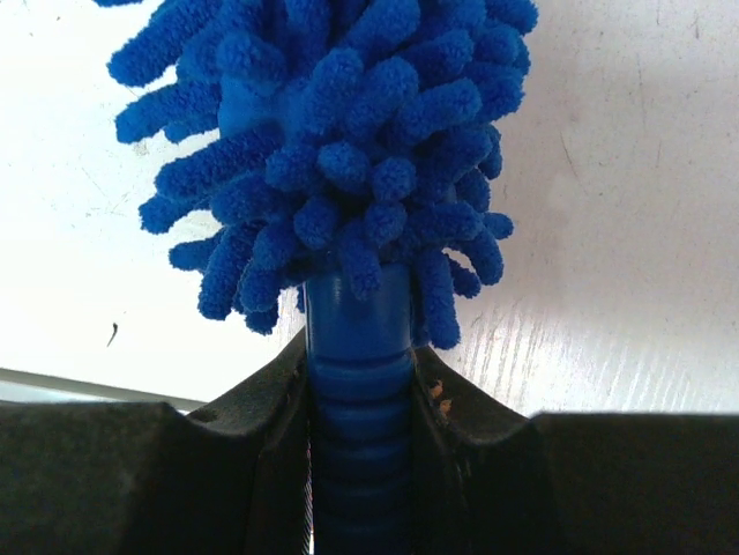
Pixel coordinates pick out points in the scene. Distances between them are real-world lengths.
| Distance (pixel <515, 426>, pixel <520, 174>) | 11.5 cm. |
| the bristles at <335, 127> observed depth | 8.0 cm. |
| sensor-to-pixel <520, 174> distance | 16.3 cm. |
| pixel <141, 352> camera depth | 19.2 cm. |
